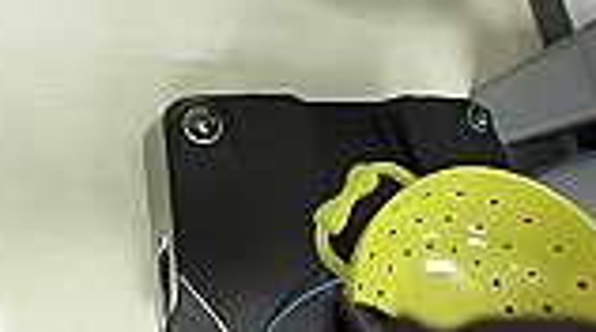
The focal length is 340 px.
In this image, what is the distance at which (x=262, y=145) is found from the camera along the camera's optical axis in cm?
50.7

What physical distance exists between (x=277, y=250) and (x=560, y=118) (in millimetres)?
810

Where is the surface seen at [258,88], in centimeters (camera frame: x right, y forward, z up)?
(-10.2, 87.3, 19.8)

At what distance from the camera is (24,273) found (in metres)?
0.580

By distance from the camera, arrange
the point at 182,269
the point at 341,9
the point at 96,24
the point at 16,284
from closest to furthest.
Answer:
the point at 182,269
the point at 16,284
the point at 96,24
the point at 341,9

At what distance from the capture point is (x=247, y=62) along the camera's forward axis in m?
0.881

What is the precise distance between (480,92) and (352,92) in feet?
1.281

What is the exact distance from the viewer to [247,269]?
16.92 inches

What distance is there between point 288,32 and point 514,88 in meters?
0.640

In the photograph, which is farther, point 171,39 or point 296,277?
point 171,39

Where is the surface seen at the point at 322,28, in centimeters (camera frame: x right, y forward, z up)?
(7.2, 101.0, 40.6)

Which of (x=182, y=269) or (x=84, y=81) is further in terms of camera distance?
(x=84, y=81)

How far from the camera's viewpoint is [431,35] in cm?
118.2

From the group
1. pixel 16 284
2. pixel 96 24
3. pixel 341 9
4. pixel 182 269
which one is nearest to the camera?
pixel 182 269

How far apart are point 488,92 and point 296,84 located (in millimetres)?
565

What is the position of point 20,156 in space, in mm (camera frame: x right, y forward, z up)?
(-510, 617, 17)

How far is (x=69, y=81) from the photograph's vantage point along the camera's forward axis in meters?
0.707

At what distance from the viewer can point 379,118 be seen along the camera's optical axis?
666mm

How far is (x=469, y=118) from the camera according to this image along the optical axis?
0.684 meters

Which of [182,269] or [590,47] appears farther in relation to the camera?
[590,47]

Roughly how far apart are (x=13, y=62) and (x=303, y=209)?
674mm

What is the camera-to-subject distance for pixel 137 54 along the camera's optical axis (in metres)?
0.776

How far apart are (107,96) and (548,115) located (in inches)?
41.26
